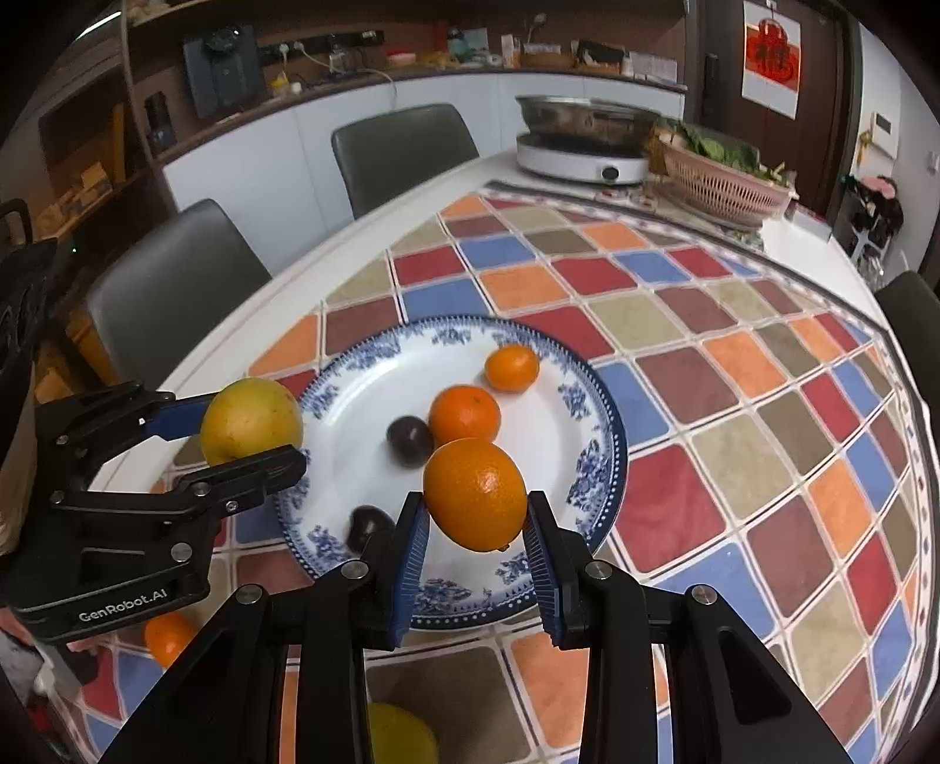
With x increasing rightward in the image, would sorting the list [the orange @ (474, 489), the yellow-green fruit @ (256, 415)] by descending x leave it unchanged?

yes

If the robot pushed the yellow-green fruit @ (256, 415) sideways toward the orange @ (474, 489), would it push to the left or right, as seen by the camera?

right

